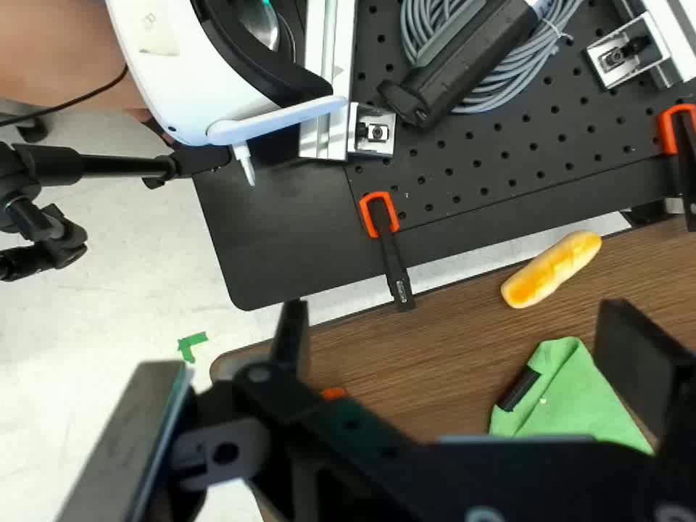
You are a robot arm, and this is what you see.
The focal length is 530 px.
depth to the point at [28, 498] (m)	1.54
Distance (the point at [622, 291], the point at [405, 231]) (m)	0.22
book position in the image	Not in view.
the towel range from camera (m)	0.50
